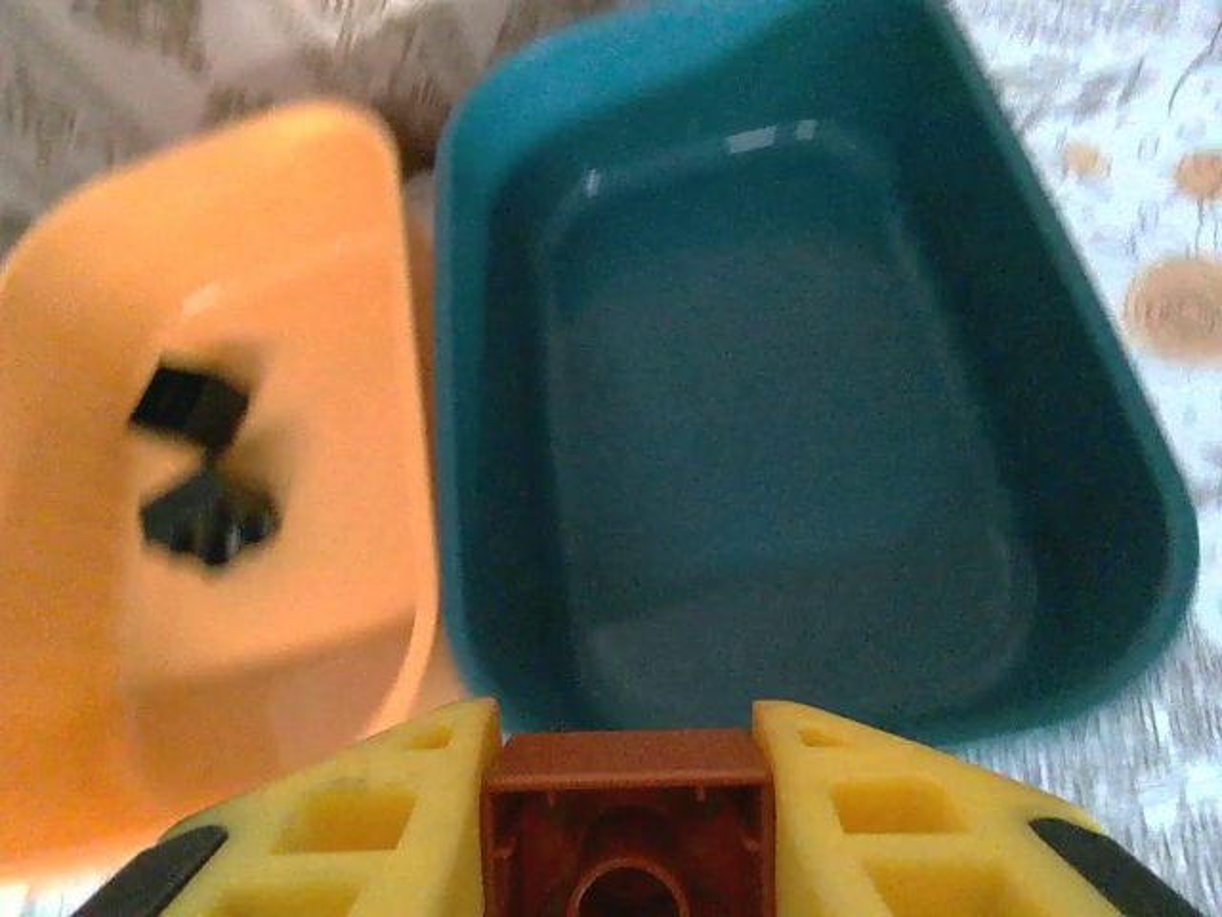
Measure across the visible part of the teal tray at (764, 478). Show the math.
True size ≈ 17.0 cm
Edges: (438, 374), (1137, 374)
Size in pixels = 1137 - 438 = 699 px
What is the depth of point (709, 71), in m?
0.27
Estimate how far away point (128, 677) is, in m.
0.26
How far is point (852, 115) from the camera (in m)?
0.27
